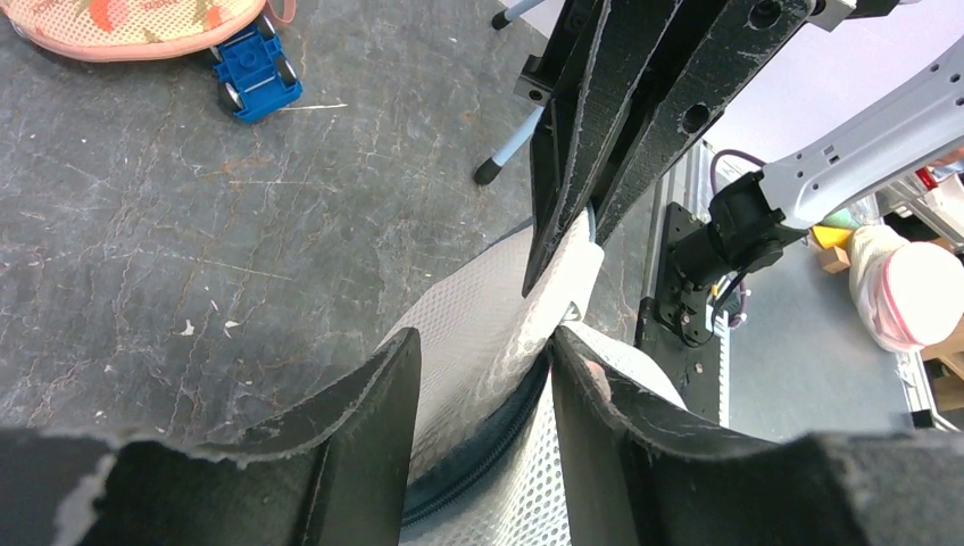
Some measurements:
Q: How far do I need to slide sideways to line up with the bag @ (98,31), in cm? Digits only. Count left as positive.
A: 26.0
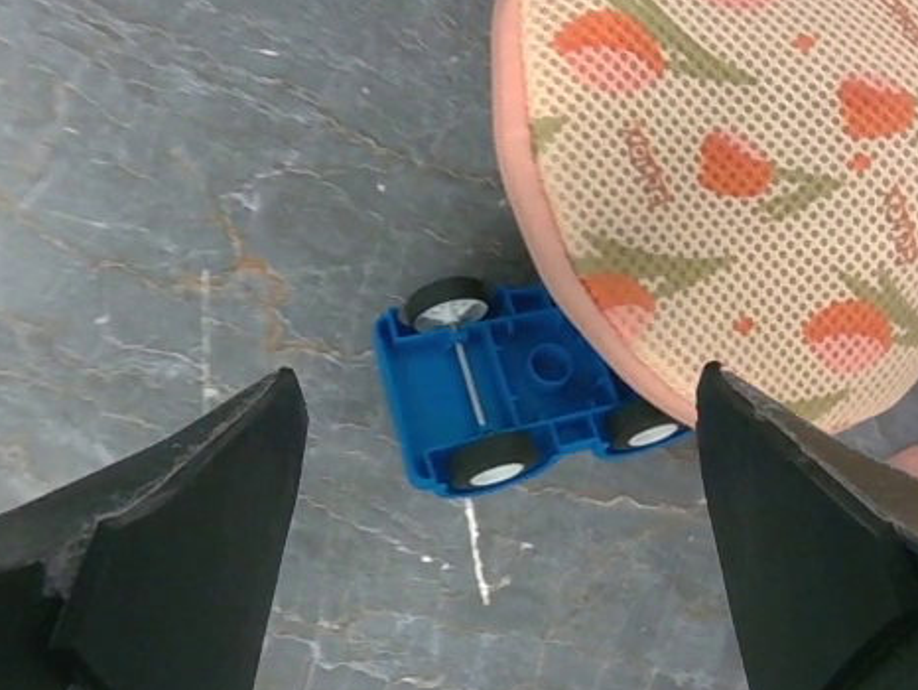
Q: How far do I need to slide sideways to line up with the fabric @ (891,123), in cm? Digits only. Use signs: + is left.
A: -10.7
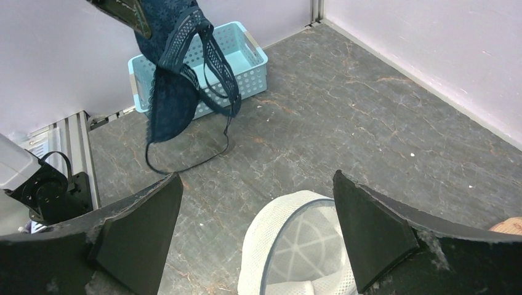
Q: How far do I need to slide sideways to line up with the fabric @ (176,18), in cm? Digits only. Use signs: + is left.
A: 10.7
